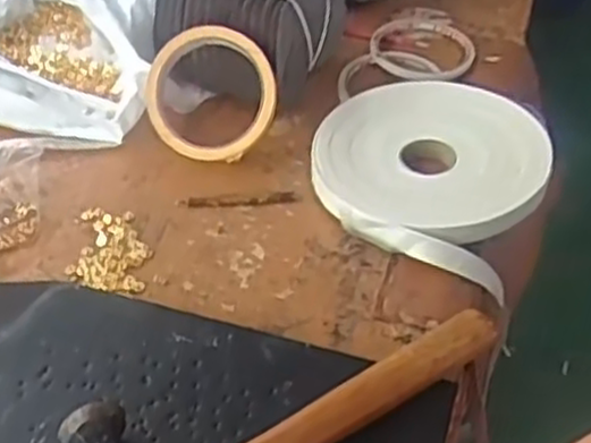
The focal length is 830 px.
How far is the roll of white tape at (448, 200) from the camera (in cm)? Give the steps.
Endpoints: (329, 114), (532, 213)
Actual size ~ 16.1 cm
Apparent size = sqrt((532 - 329)**2 + (213 - 114)**2) = 226 px
Distance from the camera = focal length * actual size / apparent size = 830 * 16.1 / 226 = 59.1 cm
